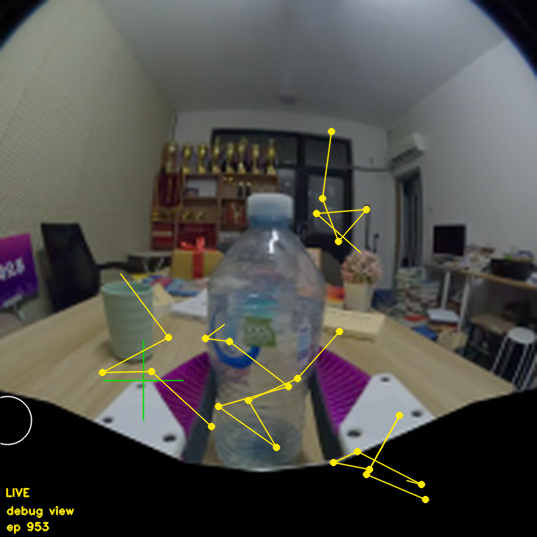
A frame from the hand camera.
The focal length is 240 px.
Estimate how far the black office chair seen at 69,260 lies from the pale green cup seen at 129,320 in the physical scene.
145 cm.
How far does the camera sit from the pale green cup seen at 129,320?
28 cm.
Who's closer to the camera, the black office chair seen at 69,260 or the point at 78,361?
The point at 78,361.
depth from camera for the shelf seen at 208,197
331 cm.
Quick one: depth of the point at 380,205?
376 cm.
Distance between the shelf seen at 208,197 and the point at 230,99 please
162 cm.
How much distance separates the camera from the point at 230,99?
295 cm.
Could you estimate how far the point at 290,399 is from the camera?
11 cm.
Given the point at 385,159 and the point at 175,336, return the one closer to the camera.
The point at 175,336.
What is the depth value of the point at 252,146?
333 cm.
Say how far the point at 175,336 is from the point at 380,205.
415 cm.
